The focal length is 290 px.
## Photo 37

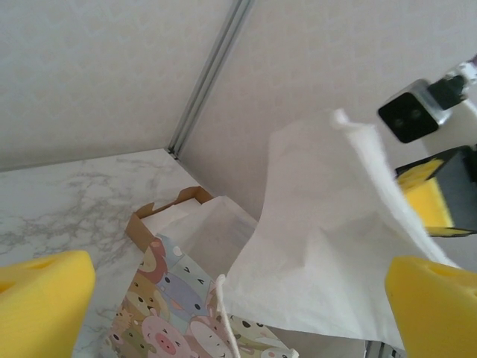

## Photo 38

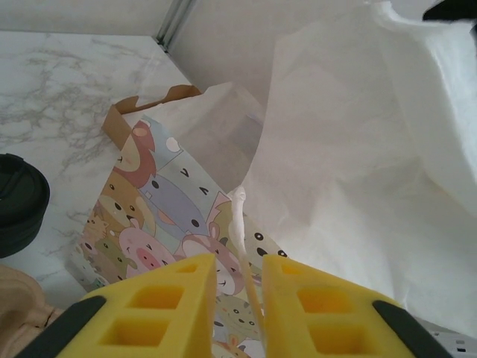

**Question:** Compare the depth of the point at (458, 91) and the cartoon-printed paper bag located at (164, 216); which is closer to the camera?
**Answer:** The point at (458, 91)

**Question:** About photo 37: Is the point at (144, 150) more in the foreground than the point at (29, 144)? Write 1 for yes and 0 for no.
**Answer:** 0

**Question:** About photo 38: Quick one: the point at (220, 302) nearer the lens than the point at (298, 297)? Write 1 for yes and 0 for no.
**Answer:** 0

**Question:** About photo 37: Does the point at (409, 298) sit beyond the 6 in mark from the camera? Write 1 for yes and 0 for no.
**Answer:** 0

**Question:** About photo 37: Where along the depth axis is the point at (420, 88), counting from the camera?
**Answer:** About 9.1 in

